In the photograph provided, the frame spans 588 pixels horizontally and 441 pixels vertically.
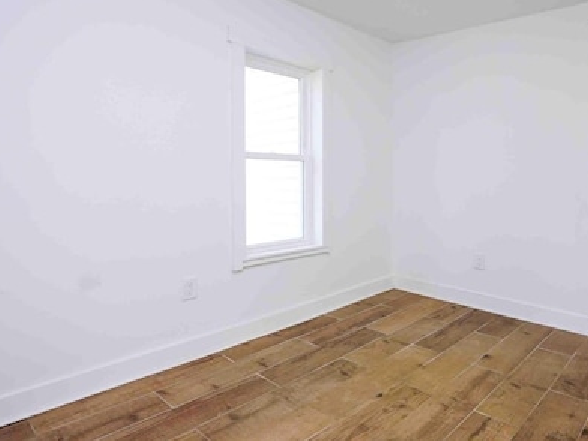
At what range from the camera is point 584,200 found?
8.41ft

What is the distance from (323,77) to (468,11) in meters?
1.20

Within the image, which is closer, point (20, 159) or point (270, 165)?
point (20, 159)

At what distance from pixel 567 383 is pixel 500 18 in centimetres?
258

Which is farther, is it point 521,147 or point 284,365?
point 521,147

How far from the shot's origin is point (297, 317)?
10.0ft

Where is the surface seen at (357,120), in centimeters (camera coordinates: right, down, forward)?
(58, -89, 343)

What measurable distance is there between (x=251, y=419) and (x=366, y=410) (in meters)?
0.53

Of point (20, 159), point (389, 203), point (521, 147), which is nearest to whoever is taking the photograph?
point (20, 159)

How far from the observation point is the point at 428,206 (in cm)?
352

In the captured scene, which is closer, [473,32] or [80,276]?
[80,276]

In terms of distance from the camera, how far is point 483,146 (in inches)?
121

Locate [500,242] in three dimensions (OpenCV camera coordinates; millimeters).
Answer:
(1676, 173, 3052)

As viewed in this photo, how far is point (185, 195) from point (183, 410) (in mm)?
1130

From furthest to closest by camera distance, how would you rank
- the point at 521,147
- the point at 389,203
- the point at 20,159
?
the point at 389,203 → the point at 521,147 → the point at 20,159

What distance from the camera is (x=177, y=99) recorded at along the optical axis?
2.38m

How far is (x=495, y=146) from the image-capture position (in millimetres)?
3004

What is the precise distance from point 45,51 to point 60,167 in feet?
1.76

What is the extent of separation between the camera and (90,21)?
208 cm

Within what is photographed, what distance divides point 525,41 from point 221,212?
2570mm

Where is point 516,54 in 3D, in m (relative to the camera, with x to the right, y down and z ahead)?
(1.73, -1.29, 2.81)

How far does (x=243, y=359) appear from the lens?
2.52 metres

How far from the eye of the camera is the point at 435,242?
349cm
